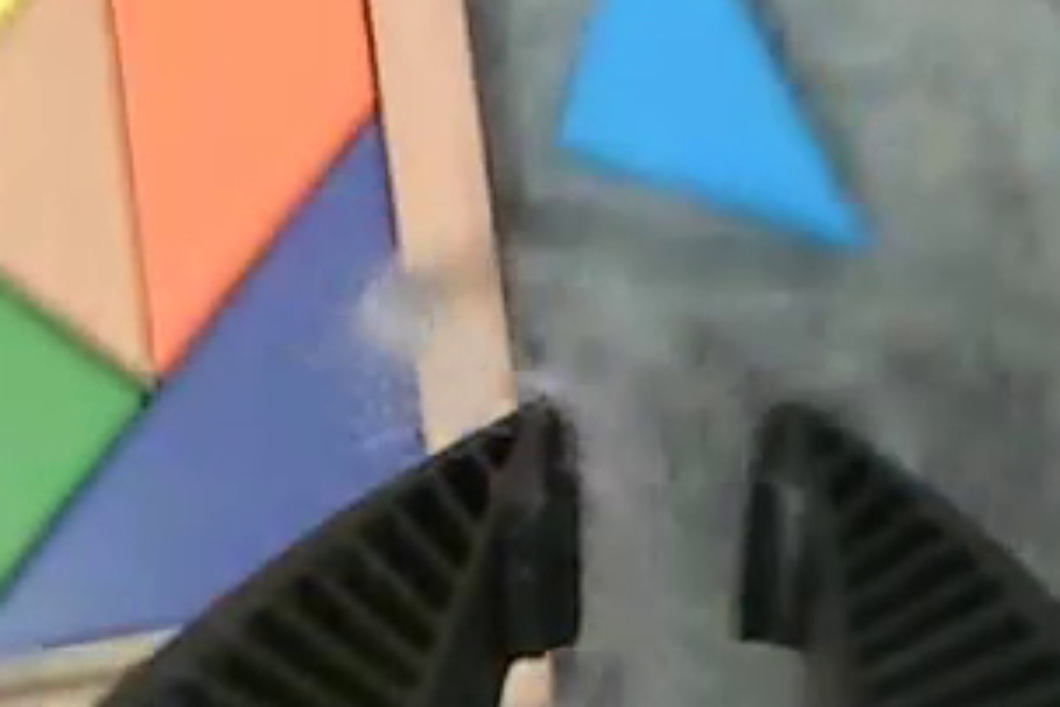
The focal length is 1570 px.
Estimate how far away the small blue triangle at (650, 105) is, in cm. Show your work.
Real size ≈ 2.5 cm
Edge pixels: (567, 149), (769, 43)
Size in pixels = √((769 - 567)² + (149 - 43)²) = 228 px
Depth = focal length × real size / size in pixels = 1570 × 2.5 / 228 = 17.2 cm
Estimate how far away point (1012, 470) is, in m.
0.178
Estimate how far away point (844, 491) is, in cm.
12.4
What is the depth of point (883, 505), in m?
0.121
